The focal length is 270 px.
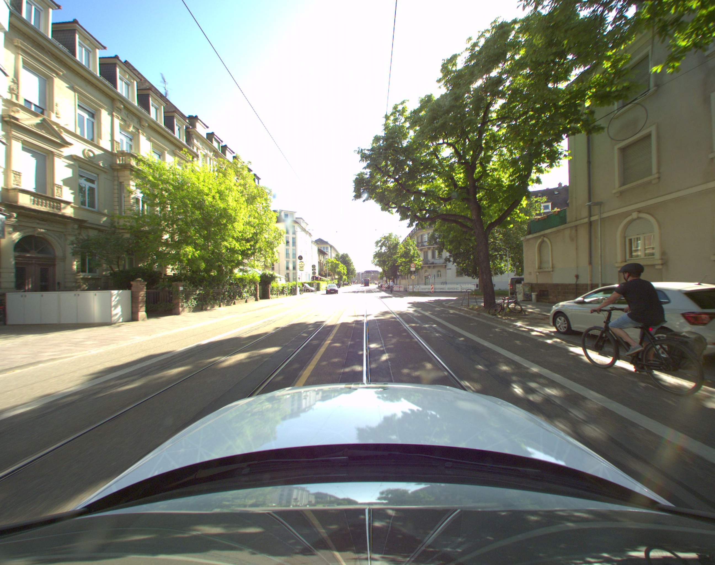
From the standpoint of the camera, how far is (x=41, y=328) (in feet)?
31.3

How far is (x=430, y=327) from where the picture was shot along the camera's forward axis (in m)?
9.07

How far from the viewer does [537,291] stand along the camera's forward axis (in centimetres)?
1619

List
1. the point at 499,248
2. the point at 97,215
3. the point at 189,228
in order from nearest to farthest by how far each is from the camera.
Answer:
the point at 189,228
the point at 97,215
the point at 499,248

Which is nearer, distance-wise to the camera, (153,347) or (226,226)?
(153,347)

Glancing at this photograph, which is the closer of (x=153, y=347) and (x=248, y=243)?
(x=153, y=347)

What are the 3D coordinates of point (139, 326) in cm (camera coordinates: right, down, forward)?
(-848, 169, 1016)

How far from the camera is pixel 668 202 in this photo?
914 cm

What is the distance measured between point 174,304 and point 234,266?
272 inches

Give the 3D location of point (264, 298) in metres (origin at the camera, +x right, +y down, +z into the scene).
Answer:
(-9.69, 1.71, 26.59)

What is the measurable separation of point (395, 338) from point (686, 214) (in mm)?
10323

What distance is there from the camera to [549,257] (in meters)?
15.3

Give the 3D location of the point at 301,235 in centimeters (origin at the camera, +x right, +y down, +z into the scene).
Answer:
(-1499, -1095, 6546)

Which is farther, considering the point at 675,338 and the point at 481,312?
the point at 481,312

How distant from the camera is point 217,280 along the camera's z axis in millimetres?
17592

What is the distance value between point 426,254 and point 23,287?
46.5 metres

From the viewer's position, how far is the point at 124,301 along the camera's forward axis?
10890 mm

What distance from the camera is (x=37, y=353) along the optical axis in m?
6.24

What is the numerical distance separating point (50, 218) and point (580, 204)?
84.9 ft

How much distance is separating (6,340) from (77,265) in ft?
30.4

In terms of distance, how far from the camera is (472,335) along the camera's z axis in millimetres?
7514

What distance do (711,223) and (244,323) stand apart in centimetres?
1587

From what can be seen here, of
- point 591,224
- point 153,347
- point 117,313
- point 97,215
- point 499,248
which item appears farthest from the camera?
point 499,248
